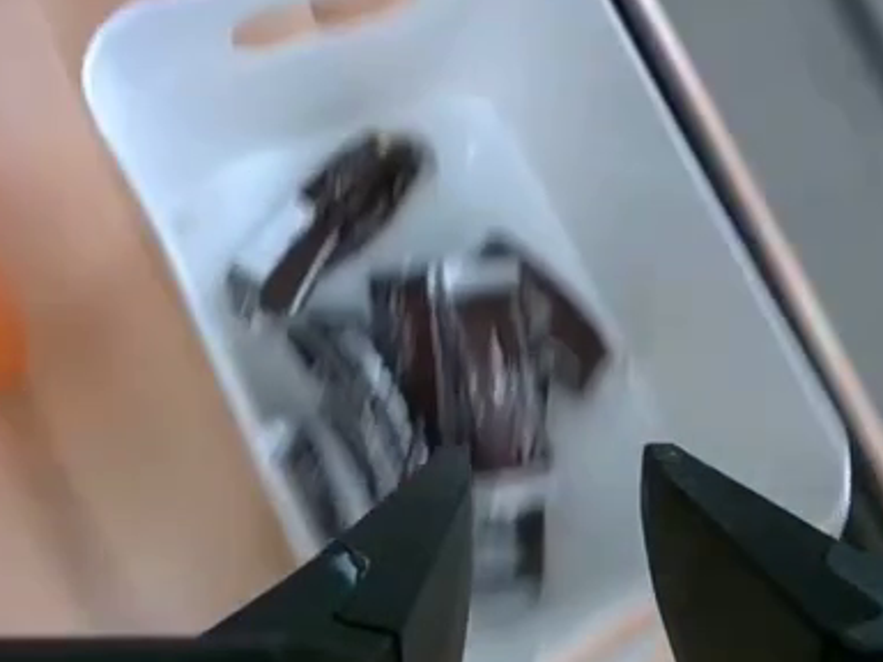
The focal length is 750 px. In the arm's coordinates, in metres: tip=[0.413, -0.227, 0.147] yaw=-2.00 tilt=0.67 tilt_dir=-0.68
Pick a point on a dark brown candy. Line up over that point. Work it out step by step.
Dark brown candy: at (566, 336)
Spot straight below the gripper: (452, 537)
Offset right in the picture: about 0.035 m
Offset up in the picture: about 0.065 m
Picture right, in the arm's axes = (cos(yaw), sin(yaw)) = (cos(-2.00), sin(-2.00)) = (-0.416, -0.909)
Picture up, in the arm's axes = (-sin(yaw), cos(yaw)) = (0.909, -0.416)
Move = offset right * picture right + offset up * picture up = 0.035 * (-0.416, -0.909) + 0.065 * (0.909, -0.416) = (0.045, -0.059) m
Target = tip + move = (0.413, -0.227) + (0.045, -0.059) = (0.458, -0.286) m
Distance to move = sqrt(0.045^2 + (-0.059)^2) = 0.074 m
Already lined up (within 0.02 m)? 0.074 >= 0.02, so no
